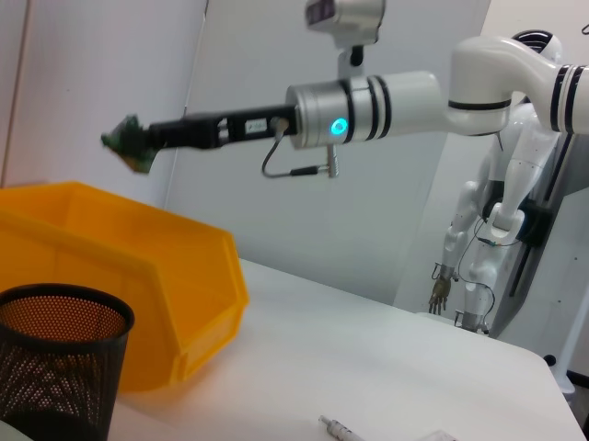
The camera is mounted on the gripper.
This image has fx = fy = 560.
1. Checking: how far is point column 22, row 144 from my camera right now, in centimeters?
Roughly 52.7 centimeters.
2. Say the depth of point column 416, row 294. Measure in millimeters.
Point column 416, row 294 sits about 2387 millimeters away.
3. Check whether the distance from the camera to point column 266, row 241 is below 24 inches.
No.
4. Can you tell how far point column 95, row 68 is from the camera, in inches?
The depth is 23.9 inches.
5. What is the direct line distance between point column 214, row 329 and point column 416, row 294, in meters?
Somewhere around 2.018 meters.
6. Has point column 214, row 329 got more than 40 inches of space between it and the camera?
No.
